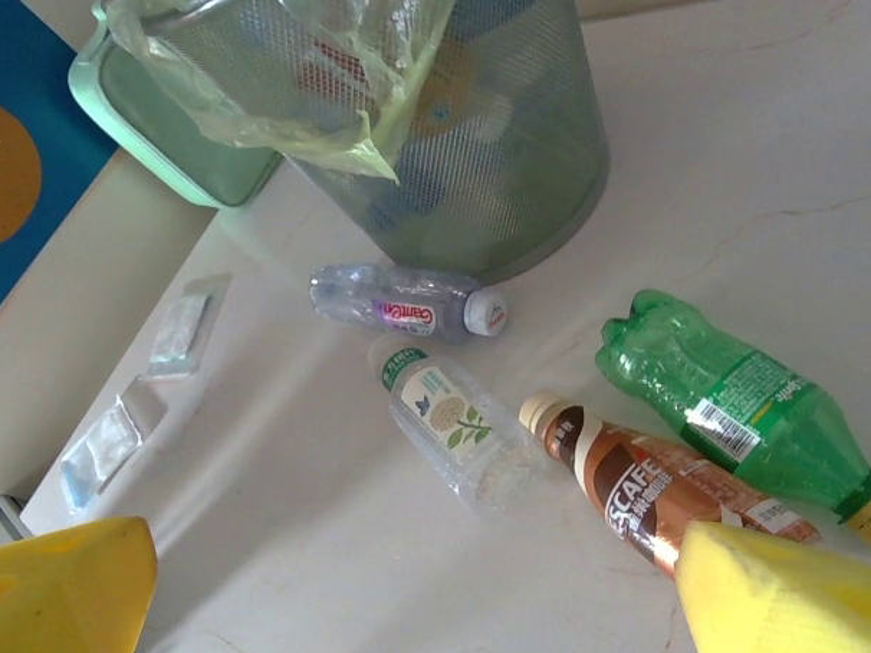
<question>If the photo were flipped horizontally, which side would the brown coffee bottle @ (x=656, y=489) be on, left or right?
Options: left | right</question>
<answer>left</answer>
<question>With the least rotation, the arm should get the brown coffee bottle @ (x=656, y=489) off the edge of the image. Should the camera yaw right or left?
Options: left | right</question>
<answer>left</answer>
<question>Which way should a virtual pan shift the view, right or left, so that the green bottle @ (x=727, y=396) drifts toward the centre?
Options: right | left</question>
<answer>right</answer>
